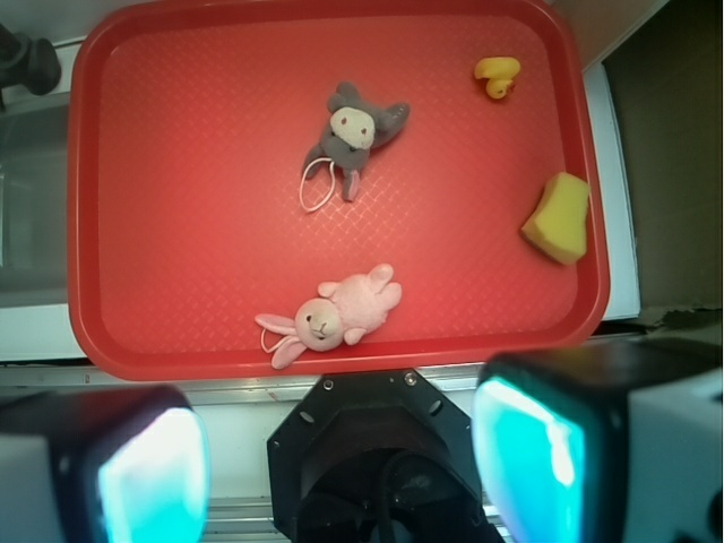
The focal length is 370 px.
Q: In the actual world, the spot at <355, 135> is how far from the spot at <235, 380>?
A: A straight line from the spot at <355, 135> to the spot at <235, 380> would be 20.2 cm long.
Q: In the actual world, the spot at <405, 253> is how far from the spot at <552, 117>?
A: A straight line from the spot at <405, 253> to the spot at <552, 117> would be 17.2 cm long.
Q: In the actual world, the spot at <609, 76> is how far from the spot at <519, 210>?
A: A straight line from the spot at <609, 76> to the spot at <519, 210> would be 15.7 cm long.
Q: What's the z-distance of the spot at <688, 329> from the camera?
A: Measured from the camera, the spot at <688, 329> is 26.2 cm away.
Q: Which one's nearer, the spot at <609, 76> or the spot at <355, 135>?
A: Of the spot at <609, 76> and the spot at <355, 135>, the one in front from the camera's view is the spot at <355, 135>.
